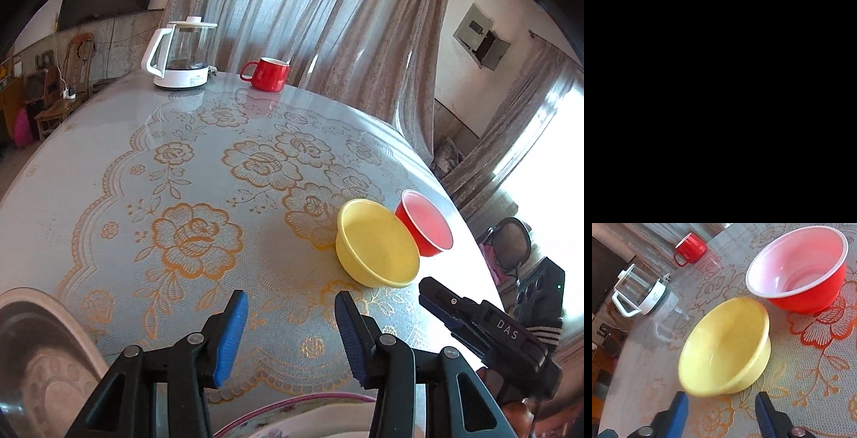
i need the depth for the yellow bowl near column 725, row 347
A rough figure will do. 9 in.
Report the depth value at pixel column 741, row 416. A rough figure will do. 6 in.
Tell me how far into the scene pixel column 782, row 436 sits, measured from the camera. A rough figure will do. 3 in.
